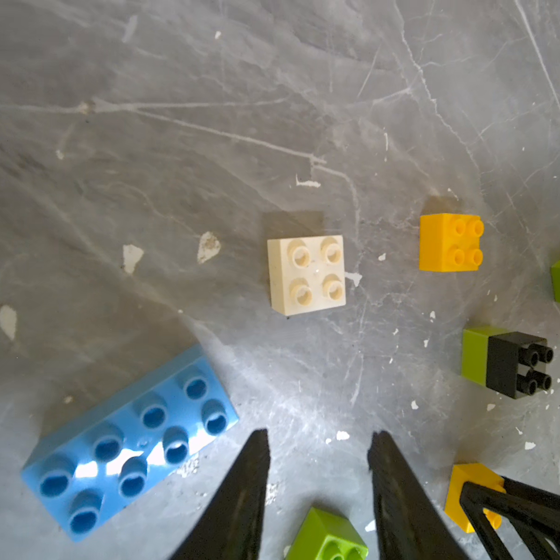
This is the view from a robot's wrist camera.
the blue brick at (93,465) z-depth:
0.11 m
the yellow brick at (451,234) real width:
0.04 m
